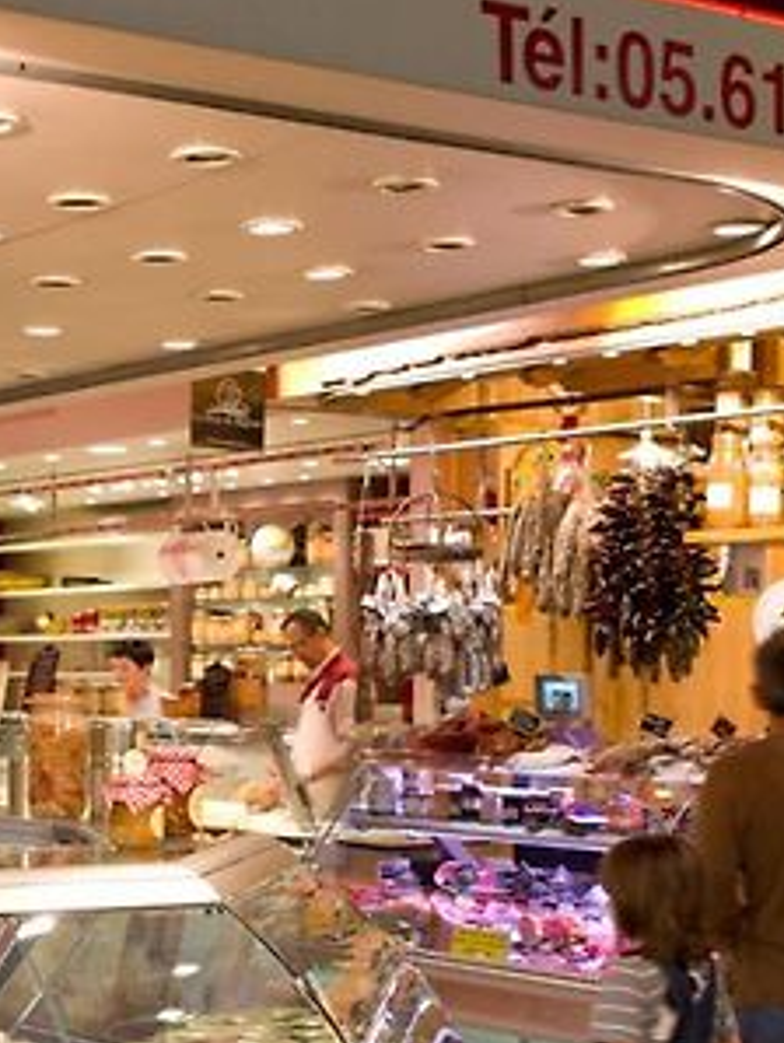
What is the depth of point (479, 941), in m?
7.12
